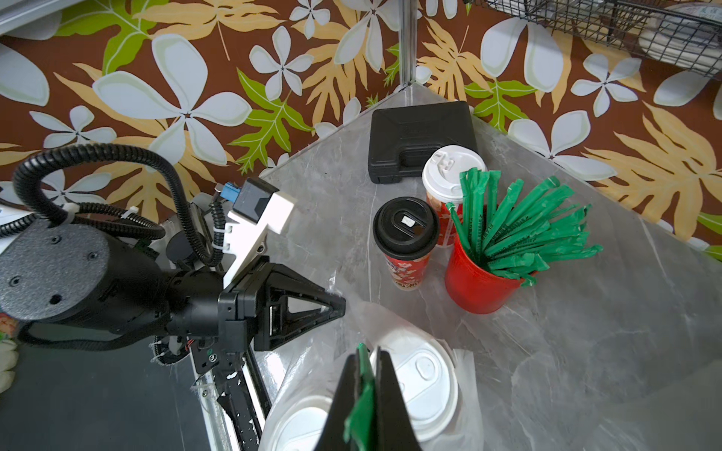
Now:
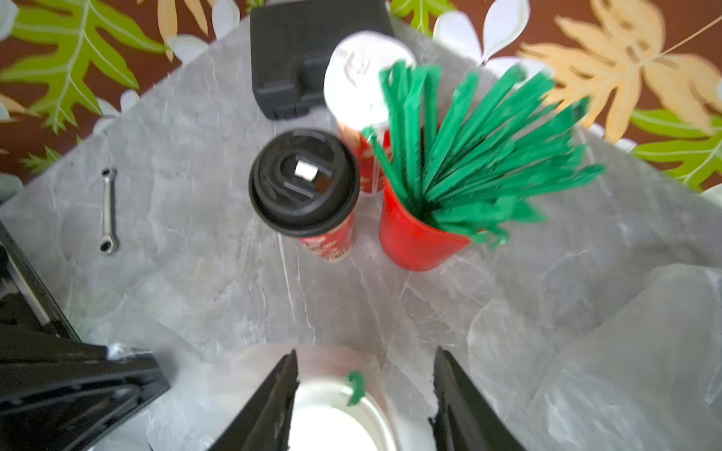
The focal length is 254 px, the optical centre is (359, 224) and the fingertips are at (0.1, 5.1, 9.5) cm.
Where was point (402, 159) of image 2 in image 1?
[469, 223]
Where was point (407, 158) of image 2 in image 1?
[472, 223]
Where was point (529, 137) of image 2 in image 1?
[559, 222]
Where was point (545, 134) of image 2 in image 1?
[568, 221]
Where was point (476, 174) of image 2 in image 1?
[523, 241]
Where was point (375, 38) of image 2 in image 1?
[459, 149]
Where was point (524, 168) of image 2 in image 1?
[554, 242]
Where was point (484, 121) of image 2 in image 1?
[529, 207]
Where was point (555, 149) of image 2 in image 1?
[572, 231]
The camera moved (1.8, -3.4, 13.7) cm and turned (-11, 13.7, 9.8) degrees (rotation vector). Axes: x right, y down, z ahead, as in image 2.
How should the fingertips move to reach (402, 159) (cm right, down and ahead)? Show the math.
Match in image 1: (469, 223)
Lens distortion: small
Corrected for the turn = (469, 223) rotated by (11, -13.7, -9.8) degrees = (399, 162)
Parallax in x = 399 − 402 = -3 px, too small to triangulate
Estimated depth ≈ 23.2 cm
Right of the camera ≈ 4.0 cm
Down from the camera ≈ -5.6 cm
Offset = (right, down, depth) − fingertips = (4.0, -5.6, 23.2) − (0.1, 5.1, 9.5) = (3.9, -10.7, 13.7) cm
Would closing now pinch that exact spot? no
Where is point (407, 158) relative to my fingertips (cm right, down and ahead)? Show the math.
Match in image 1: (472, 223)
Lens distortion: small
Corrected for the turn = (472, 223) rotated by (11, -13.7, -9.8) degrees = (401, 162)
Parallax in x = 401 − 407 = -6 px, too small to triangulate
Estimated depth ≈ 23.0 cm
Right of the camera ≈ 4.4 cm
Down from the camera ≈ -5.6 cm
Offset = (right, down, depth) − fingertips = (4.4, -5.6, 23.0) − (0.1, 5.1, 9.5) = (4.3, -10.7, 13.5) cm
Would closing now pinch that exact spot? no
